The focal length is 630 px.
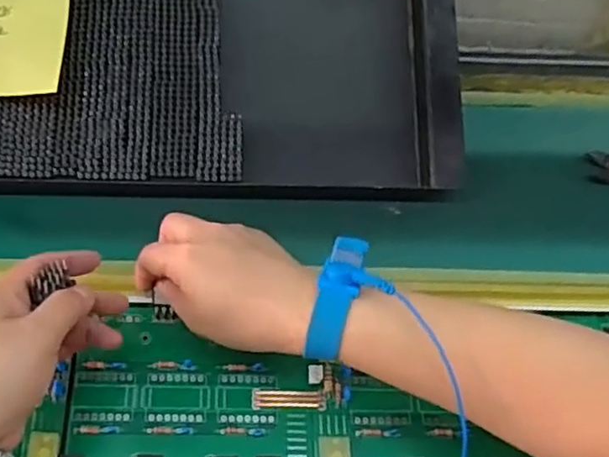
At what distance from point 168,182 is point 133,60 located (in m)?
0.095

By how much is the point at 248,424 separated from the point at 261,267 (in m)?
0.113

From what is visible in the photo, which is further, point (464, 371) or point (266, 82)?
point (266, 82)

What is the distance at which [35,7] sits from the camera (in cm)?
43.6

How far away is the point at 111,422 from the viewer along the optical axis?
1.262 feet

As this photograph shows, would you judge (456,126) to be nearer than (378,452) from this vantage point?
No

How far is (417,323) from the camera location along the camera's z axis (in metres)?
0.324

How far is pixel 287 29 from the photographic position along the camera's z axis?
492 millimetres

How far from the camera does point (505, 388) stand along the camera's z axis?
1.068ft

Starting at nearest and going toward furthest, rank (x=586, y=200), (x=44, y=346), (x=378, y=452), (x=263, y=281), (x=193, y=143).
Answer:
(x=44, y=346) → (x=263, y=281) → (x=378, y=452) → (x=193, y=143) → (x=586, y=200)

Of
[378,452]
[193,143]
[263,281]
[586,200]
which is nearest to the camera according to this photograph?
[263,281]

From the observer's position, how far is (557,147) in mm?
551

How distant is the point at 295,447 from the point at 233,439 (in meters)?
0.040

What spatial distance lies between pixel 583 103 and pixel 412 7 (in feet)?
0.514

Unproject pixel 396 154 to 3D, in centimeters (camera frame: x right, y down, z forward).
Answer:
(6.8, -5.4, 48.5)

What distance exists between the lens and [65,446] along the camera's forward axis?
374mm

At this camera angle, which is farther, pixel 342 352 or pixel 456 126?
pixel 456 126

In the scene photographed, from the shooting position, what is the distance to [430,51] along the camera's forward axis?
48.8 cm

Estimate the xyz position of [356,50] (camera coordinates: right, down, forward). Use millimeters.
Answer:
(39, -136, 500)

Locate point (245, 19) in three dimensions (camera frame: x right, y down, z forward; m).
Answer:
(-0.046, -0.159, 0.488)

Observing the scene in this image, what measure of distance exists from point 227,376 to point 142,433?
0.065 meters

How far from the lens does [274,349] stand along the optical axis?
34.5 cm

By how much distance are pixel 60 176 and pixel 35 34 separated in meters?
0.101
